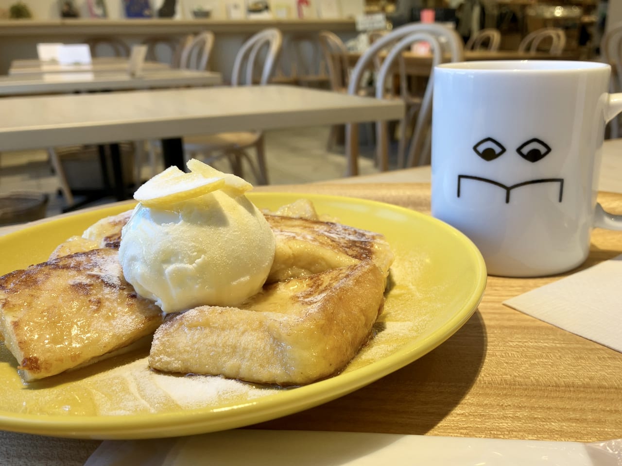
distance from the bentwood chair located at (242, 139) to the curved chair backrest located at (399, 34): 93 centimetres
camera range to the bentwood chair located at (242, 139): 322 centimetres
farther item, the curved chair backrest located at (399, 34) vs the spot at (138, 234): the curved chair backrest located at (399, 34)
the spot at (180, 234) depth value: 100 centimetres
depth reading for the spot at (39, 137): 166 centimetres
